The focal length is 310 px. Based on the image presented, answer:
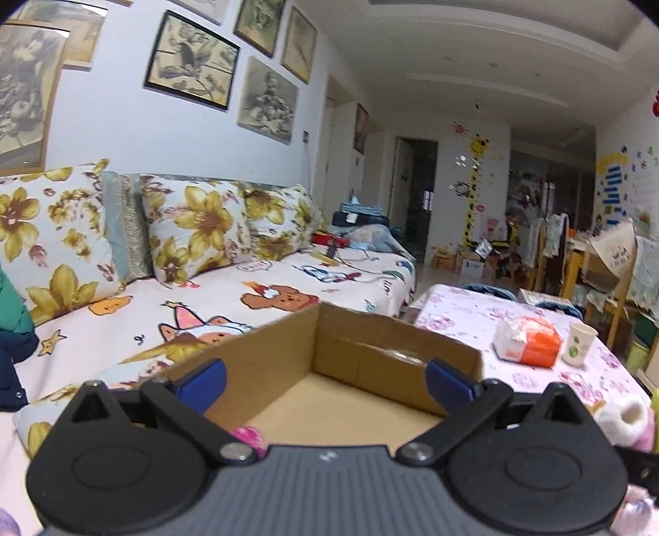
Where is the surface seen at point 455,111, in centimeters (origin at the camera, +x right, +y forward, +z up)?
(152.8, 300.1, 214.5)

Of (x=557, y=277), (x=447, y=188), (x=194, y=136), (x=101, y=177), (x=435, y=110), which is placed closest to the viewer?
(x=101, y=177)

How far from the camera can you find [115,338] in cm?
47.6

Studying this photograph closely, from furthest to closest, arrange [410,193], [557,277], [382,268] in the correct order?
[410,193], [557,277], [382,268]

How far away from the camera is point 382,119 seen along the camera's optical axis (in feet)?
10.99

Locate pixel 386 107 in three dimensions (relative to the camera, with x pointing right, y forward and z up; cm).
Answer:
(73.6, 333.3, 229.2)

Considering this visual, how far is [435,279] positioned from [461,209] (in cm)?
106.4

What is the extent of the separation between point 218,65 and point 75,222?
980mm

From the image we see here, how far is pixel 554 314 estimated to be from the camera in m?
0.75

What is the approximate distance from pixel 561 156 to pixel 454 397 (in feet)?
15.69

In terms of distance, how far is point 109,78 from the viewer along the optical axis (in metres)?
0.62

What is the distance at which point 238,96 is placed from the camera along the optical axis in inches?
47.38

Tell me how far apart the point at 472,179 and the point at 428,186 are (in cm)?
89.0

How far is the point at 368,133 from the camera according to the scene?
3298 mm

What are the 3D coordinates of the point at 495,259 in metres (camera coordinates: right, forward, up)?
(2.048, 3.349, 0.386)

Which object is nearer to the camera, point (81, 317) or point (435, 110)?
point (81, 317)

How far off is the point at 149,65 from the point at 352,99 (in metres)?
2.15

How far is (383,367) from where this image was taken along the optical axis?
31.9cm

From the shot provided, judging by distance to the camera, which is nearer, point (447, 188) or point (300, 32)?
point (300, 32)

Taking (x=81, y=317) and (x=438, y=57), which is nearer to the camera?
(x=81, y=317)

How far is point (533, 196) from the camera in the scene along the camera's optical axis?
11.661 ft

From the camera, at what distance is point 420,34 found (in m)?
1.59

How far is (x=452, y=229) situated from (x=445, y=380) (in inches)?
152.66
